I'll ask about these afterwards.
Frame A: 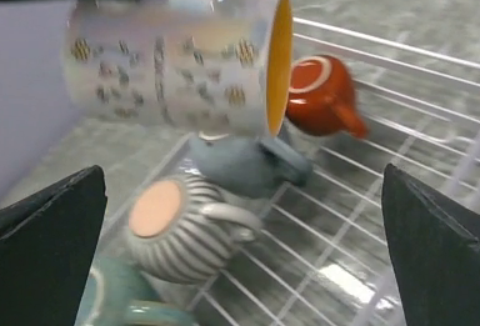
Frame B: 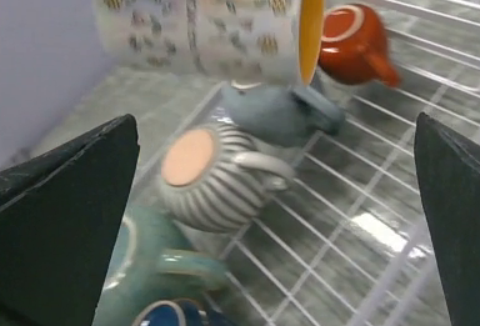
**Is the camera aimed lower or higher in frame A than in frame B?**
higher

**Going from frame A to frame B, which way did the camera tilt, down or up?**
down

